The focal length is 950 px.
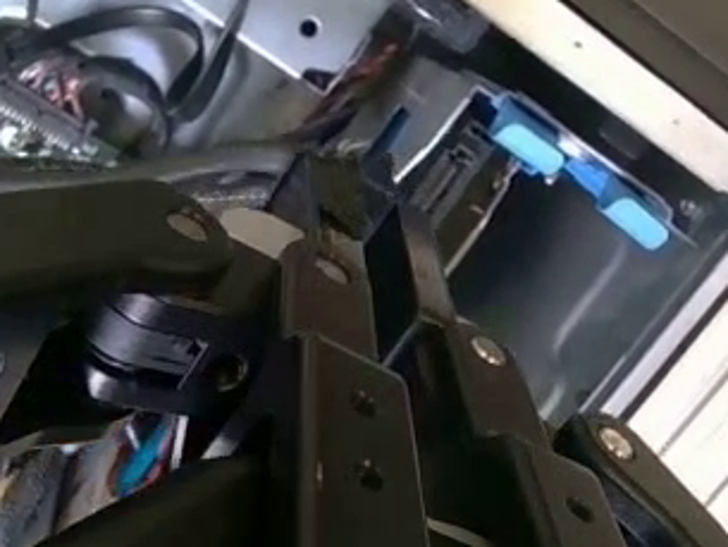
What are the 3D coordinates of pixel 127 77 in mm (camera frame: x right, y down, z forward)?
(-79, -65, 311)

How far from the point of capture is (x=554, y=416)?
0.24 metres

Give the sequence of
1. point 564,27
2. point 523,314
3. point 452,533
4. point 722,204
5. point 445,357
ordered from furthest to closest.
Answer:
point 523,314
point 722,204
point 564,27
point 445,357
point 452,533

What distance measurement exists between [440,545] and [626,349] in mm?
149

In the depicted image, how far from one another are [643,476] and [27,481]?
0.23 meters

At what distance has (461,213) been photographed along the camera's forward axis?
21.7 centimetres

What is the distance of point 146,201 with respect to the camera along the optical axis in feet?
0.35

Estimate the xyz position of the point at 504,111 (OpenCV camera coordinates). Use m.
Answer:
(0.030, -0.035, 0.205)

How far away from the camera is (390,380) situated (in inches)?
3.86

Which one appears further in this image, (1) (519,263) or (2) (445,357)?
(1) (519,263)

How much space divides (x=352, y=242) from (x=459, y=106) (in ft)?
0.26

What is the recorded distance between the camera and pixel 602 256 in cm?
26.2

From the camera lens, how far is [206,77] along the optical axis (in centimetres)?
24.7

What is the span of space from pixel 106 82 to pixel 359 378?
0.24 m

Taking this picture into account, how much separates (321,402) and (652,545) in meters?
0.04

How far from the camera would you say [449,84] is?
0.22 metres

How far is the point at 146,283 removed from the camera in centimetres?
10.0

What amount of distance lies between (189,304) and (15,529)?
225mm

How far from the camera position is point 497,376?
0.12 metres

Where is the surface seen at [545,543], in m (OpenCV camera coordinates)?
(0.016, 0.024, 0.086)

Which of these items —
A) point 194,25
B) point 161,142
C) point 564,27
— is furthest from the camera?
point 161,142

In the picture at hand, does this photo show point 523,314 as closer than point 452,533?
No

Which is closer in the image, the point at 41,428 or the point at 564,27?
the point at 41,428
